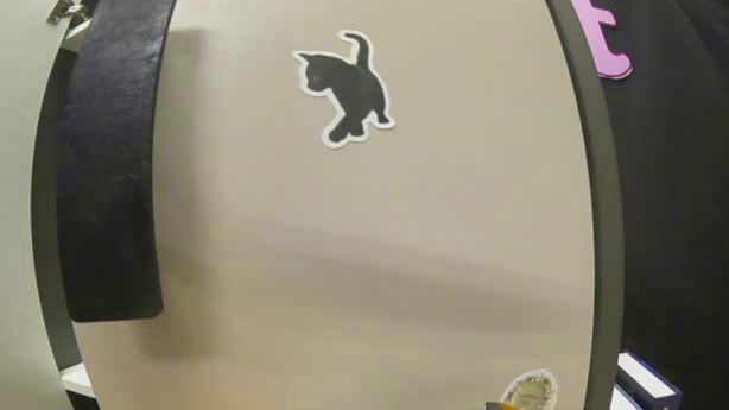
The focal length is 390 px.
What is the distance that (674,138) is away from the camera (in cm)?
60.3

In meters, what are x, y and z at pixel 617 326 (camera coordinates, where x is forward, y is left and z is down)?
(0.163, -0.138, 0.069)

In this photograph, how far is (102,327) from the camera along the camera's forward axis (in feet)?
0.418

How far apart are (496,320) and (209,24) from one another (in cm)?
19.9

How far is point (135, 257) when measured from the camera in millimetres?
110

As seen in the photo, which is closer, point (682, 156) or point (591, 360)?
point (591, 360)

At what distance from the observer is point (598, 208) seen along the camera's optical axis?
16.5 centimetres

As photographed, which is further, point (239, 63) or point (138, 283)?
point (239, 63)

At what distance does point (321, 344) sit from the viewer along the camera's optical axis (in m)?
0.140

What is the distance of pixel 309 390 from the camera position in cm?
13.7

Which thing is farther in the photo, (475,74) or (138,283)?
(475,74)

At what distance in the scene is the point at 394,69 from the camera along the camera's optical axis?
0.515ft

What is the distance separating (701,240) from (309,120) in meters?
0.848

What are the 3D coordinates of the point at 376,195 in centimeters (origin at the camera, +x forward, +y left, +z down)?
(15.0, -0.5, -0.4)

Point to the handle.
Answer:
(113,143)

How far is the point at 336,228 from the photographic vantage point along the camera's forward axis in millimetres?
146

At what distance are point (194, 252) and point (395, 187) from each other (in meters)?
0.085

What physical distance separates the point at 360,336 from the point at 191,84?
0.453ft
